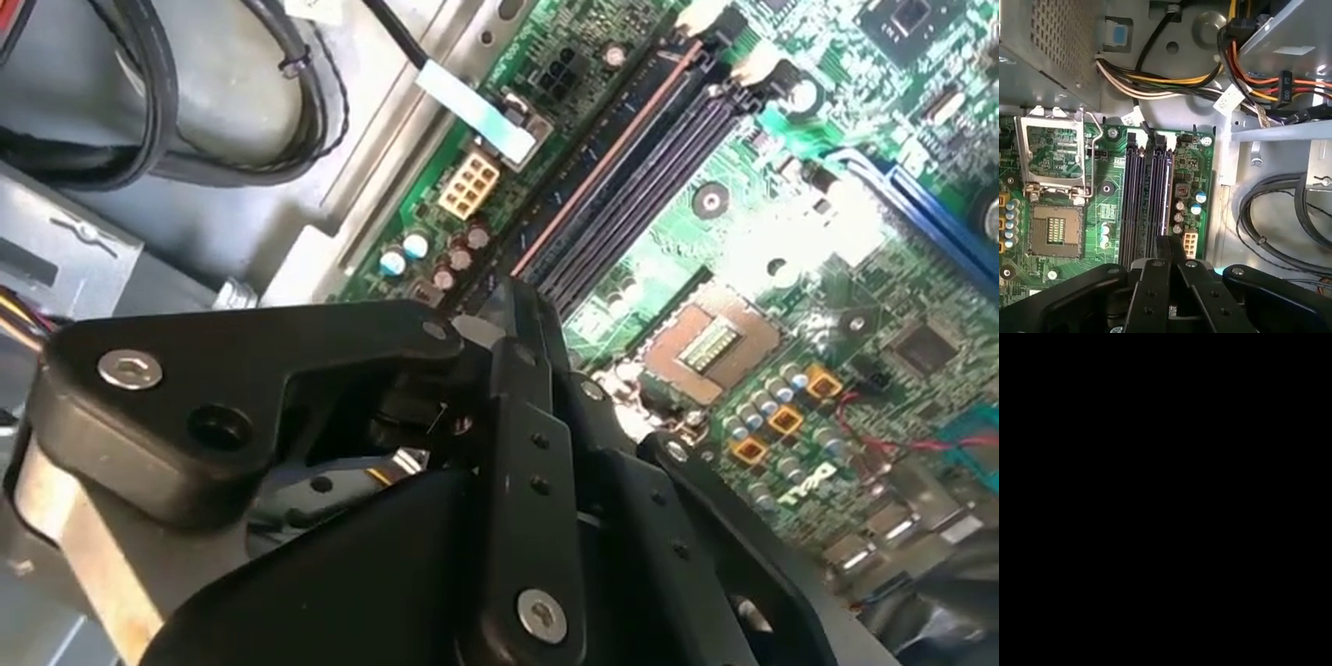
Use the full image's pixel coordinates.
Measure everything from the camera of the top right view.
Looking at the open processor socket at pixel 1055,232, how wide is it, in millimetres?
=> 39
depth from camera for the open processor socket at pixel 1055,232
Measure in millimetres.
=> 214
